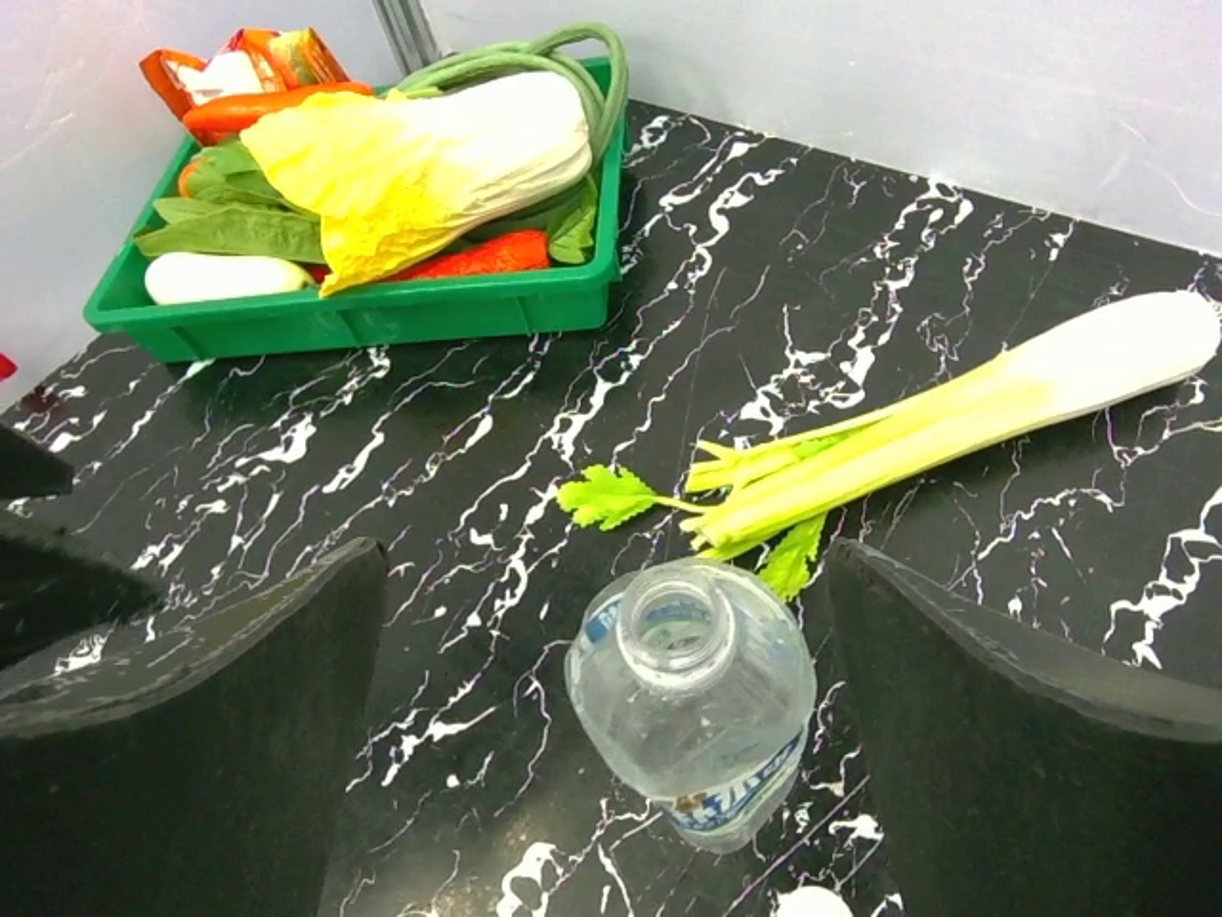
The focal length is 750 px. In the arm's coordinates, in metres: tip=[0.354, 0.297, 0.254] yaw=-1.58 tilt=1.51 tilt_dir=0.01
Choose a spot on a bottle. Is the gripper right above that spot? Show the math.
Bottle: pixel (690, 673)
Going straight down, the gripper lands at: (647, 663)
Gap right in the image ≈ 0.011 m
Gap up in the image ≈ -0.003 m
Image right, in the arm's axes = (cos(yaw), sin(yaw)) = (cos(-1.58), sin(-1.58)) = (-0.009, -1.000)
Image up, in the arm's axes = (-sin(yaw), cos(yaw)) = (1.000, -0.009)
Move = gap right × image right + gap up × image up = 0.011 × (-0.009, -1.000) + (-0.003) × (1.000, -0.009) = (-0.003, -0.011) m
Goal = tip + move = (0.354, 0.297) + (-0.003, -0.011) = (0.351, 0.286) m
Distance to move = √((-0.003)² + (-0.011)²) = 0.011 m
Lined up (within 0.02 m)? 0.011 < 0.02, so yes
